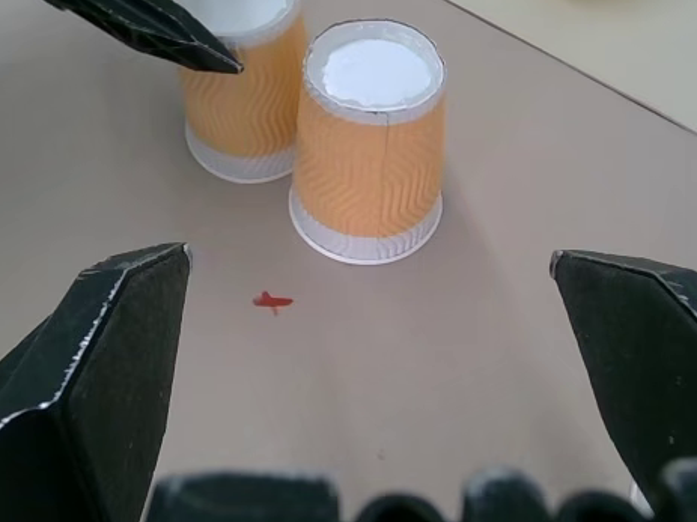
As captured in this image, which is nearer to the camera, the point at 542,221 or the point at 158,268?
the point at 158,268

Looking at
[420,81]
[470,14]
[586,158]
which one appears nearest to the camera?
[420,81]

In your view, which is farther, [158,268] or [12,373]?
[158,268]

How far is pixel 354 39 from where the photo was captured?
22.7 cm

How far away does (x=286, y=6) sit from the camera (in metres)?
0.238

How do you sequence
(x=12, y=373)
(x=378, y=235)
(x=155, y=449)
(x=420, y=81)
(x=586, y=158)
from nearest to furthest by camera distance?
(x=12, y=373)
(x=155, y=449)
(x=420, y=81)
(x=378, y=235)
(x=586, y=158)

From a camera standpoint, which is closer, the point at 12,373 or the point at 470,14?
the point at 12,373

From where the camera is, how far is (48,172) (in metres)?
0.290

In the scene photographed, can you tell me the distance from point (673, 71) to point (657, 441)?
33.7cm

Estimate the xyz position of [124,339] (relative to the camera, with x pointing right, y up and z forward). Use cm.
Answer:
(-2.7, -0.9, 7.0)

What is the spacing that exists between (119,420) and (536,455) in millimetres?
196

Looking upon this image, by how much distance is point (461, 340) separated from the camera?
25.4 centimetres

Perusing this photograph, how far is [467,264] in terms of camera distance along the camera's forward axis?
0.274 meters

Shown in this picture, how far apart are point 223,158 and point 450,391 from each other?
14.9 cm

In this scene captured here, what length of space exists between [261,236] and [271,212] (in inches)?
0.57

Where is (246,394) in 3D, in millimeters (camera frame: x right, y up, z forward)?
(-41, -53, 238)

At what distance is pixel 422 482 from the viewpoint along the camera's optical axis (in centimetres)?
22.3

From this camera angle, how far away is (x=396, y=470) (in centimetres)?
22.5

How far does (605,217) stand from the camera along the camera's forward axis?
0.950ft

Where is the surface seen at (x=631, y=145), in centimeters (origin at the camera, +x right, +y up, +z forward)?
(14.9, 6.1, 31.6)

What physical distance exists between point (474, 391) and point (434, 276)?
0.179ft

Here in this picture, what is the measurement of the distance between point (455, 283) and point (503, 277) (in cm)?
2.2

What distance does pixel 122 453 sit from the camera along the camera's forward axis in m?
0.070
